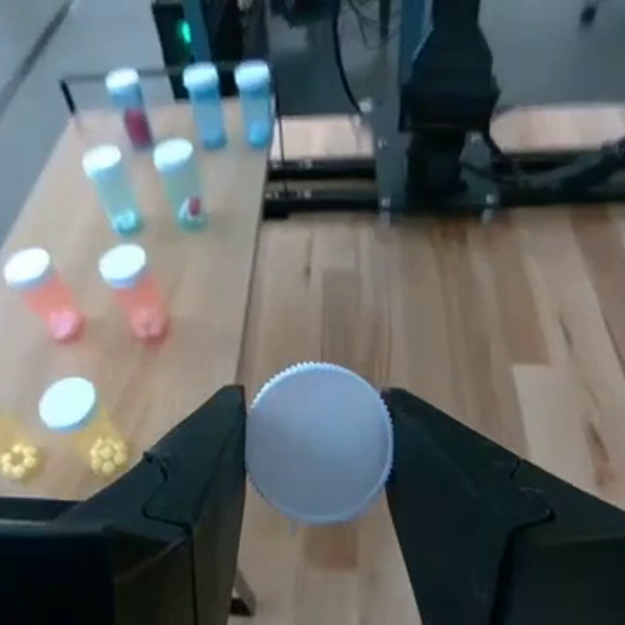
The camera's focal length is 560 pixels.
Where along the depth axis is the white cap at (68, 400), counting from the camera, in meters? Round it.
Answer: 0.26 meters
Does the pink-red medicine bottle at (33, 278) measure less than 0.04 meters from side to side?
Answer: yes
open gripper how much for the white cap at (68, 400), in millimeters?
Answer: 26 millimeters
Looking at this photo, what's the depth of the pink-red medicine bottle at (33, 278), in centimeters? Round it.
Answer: 32 centimeters
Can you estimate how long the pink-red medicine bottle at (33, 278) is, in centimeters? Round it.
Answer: 6 centimeters
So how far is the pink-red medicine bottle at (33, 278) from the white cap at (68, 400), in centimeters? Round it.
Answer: 9 centimeters
